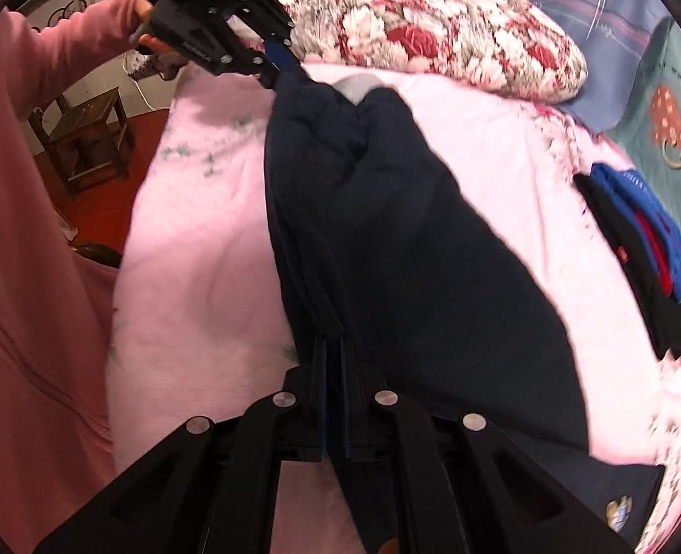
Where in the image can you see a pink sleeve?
(39,86)

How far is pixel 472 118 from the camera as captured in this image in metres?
0.31

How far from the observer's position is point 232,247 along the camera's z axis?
15.0cm

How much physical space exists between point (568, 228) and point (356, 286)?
275 mm

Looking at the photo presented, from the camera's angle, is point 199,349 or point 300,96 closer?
point 199,349

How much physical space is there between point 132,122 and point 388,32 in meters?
1.54

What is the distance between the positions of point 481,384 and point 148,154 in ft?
4.87

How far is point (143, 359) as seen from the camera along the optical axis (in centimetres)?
11.0

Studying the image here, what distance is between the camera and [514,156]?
28.3 cm

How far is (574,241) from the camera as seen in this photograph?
0.23m

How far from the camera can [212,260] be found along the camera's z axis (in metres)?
0.14

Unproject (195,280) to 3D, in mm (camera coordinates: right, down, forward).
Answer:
(-77, 2, 136)

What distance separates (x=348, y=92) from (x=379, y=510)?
0.29 m

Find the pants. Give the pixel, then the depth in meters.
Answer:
(384, 247), 0.150 meters

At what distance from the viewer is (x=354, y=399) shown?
0.249 feet

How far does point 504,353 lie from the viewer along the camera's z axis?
0.428 feet

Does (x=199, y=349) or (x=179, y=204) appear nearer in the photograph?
(x=199, y=349)

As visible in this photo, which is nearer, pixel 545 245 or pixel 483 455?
pixel 483 455

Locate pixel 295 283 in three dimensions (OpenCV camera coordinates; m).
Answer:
(-0.021, 0.003, 0.129)
